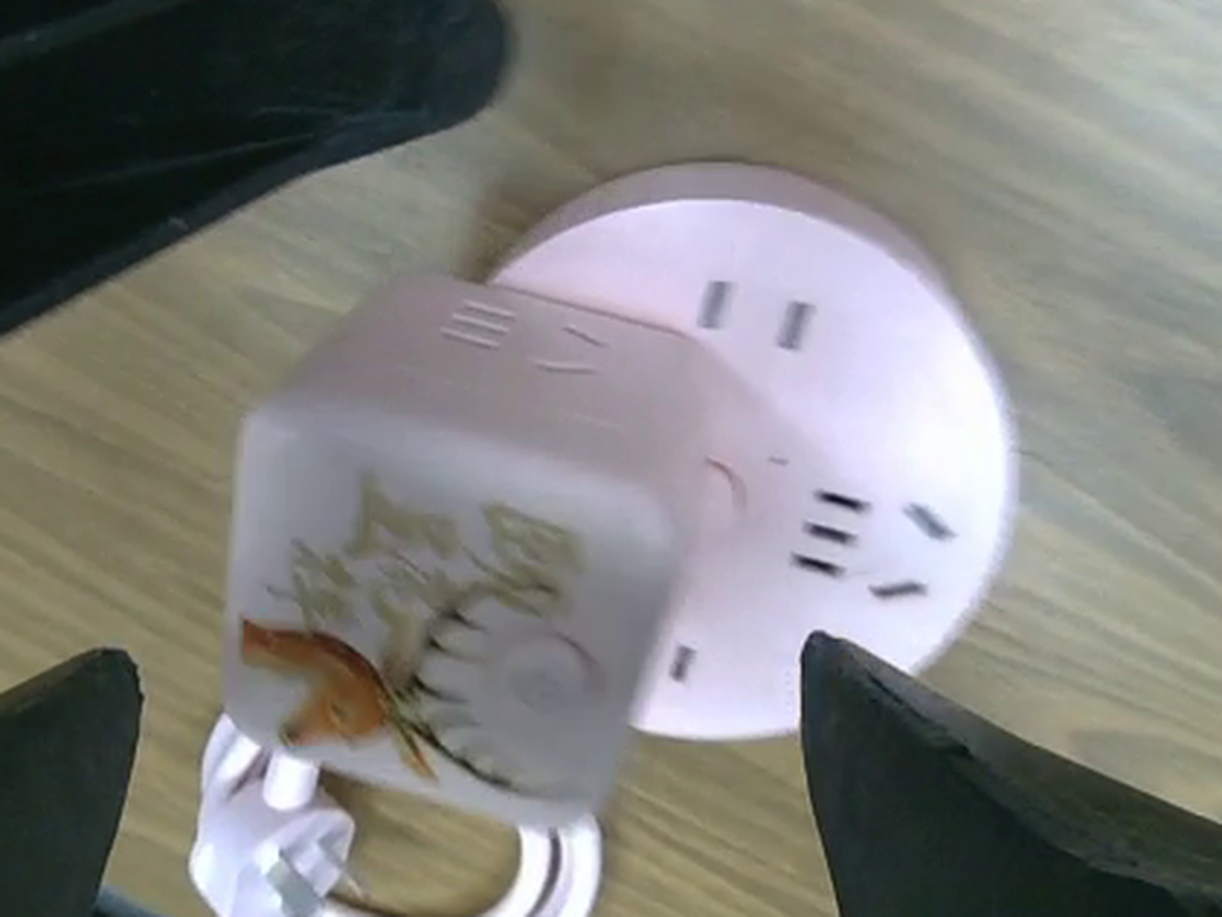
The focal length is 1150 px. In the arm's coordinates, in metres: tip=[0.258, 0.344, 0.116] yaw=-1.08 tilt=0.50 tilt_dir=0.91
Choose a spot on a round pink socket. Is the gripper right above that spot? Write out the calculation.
Round pink socket: pixel (857, 483)
Spot straight below the gripper: (464, 670)
Error right in the picture ~ 0.051 m
Error up in the picture ~ 0.008 m
Picture right, in the arm's axes = (cos(yaw), sin(yaw)) = (cos(-1.08), sin(-1.08)) = (0.471, -0.882)
Picture up, in the arm's axes = (-sin(yaw), cos(yaw)) = (0.882, 0.471)
Move = error right * picture right + error up * picture up = 0.051 * (0.471, -0.882) + 0.008 * (0.882, 0.471) = (0.031, -0.041) m
New position = tip + move = (0.258, 0.344) + (0.031, -0.041) = (0.289, 0.303) m
Distance to move = sqrt(0.031**2 + (-0.041)**2) = 0.051 m
Lined up (within 0.02 m)? 0.051 >= 0.02, so no
